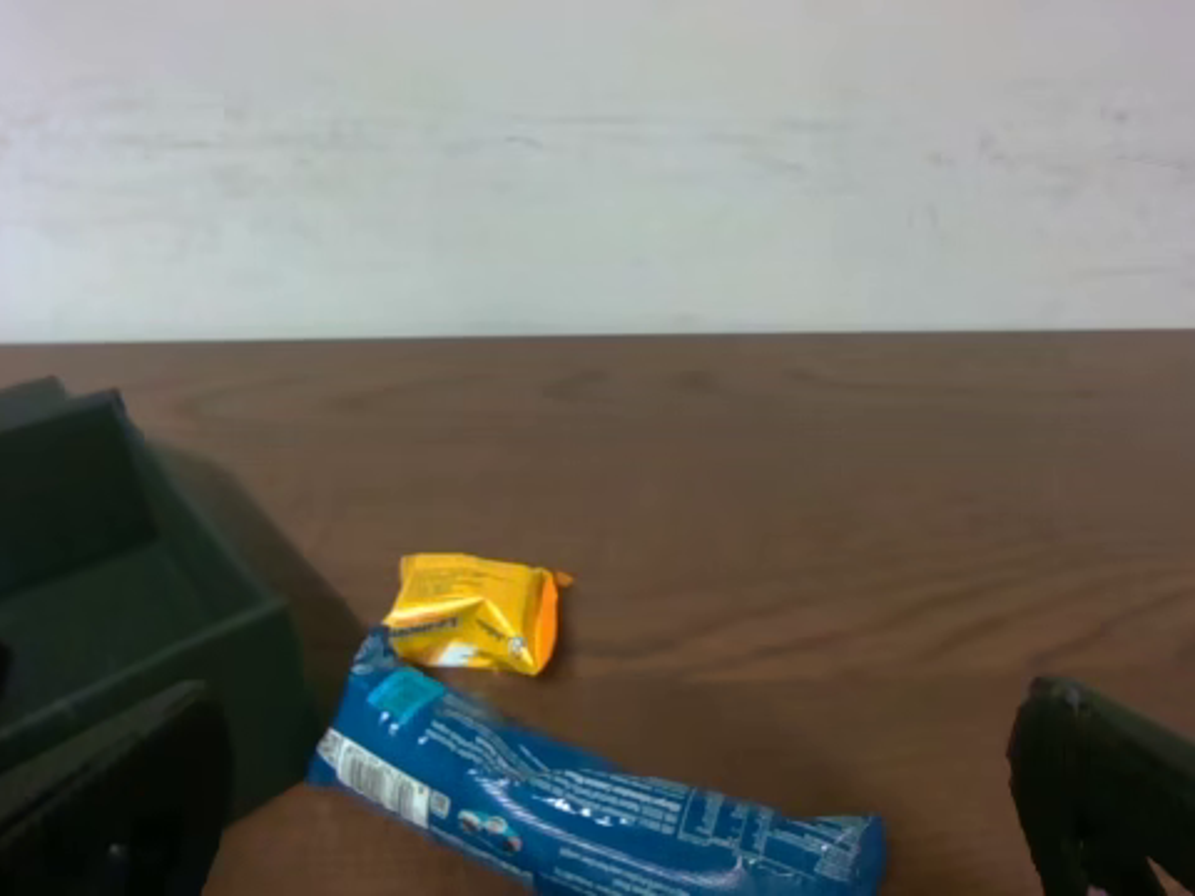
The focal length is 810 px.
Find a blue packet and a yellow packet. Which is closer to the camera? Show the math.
Blue packet: pixel (586, 830), depth ≈ 22.2 cm
Yellow packet: pixel (469, 620), depth ≈ 30.8 cm
Comparison: 22.2 < 30.8
Closer to the camera: blue packet
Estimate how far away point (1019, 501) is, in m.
0.422
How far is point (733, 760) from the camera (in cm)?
28.6
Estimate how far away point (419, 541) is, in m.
0.392
